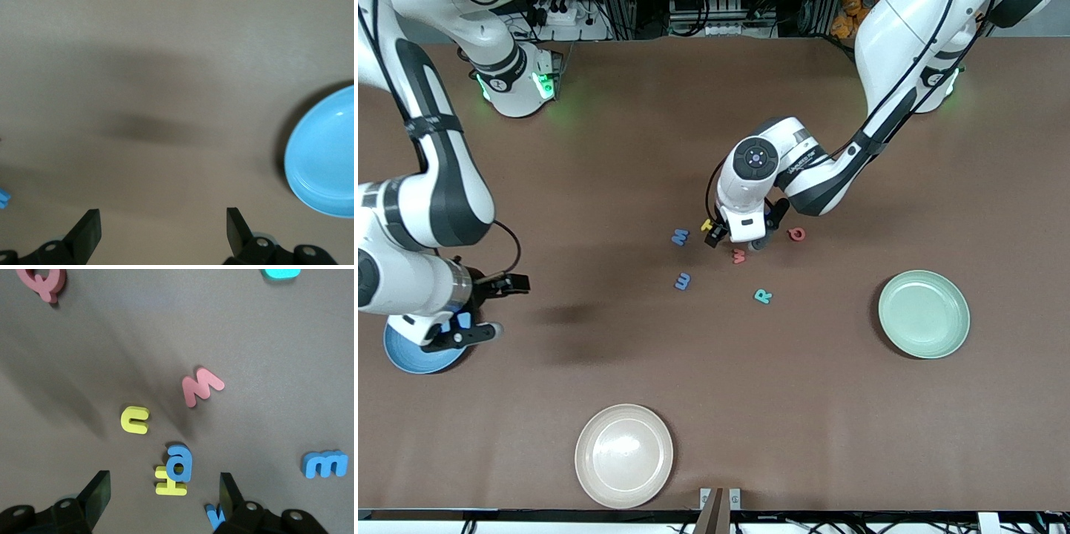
**Question:** From the wrist camera, does the light blue plate near (326, 165) show up left or right of the gripper?
**Answer:** right

**Question:** If the hand keeps moving straight where it points, how far until the fingertips are level with the light blue plate near (326, 165)? (Unit: centimeters)
**Answer:** 14.2 centimetres

